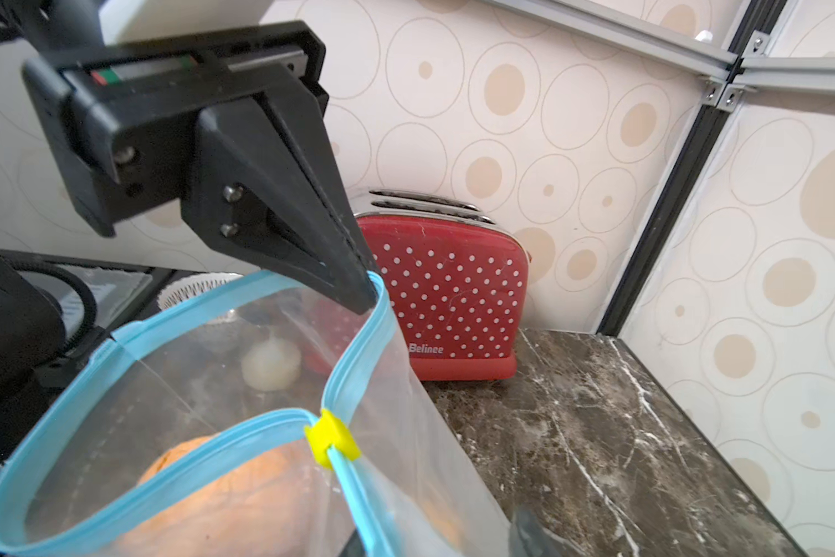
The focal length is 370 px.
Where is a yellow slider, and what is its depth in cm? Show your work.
Position in the image: (331, 442)
Edges: (311, 448), (348, 429)
Size in the image = sqrt((348 - 311)^2 + (448 - 429)^2) = 42 px
Physical size: about 1.0 cm
Depth = focal length * physical size / size in the image = 370 * 1.0 / 42 = 8.8 cm
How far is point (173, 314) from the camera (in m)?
0.171
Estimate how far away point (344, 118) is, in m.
0.498
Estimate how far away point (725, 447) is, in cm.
52.6
